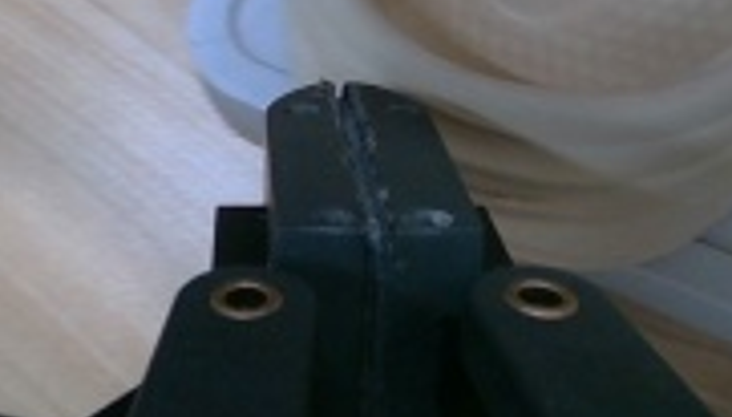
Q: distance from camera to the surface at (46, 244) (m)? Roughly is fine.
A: approximately 0.17m
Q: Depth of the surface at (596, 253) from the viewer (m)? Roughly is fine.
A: approximately 0.13m
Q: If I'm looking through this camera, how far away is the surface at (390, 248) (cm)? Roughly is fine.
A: approximately 8cm
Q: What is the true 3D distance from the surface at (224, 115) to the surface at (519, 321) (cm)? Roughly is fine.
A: approximately 12cm
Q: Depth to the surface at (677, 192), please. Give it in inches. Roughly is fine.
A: approximately 4in
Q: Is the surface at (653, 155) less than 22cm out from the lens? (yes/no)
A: yes
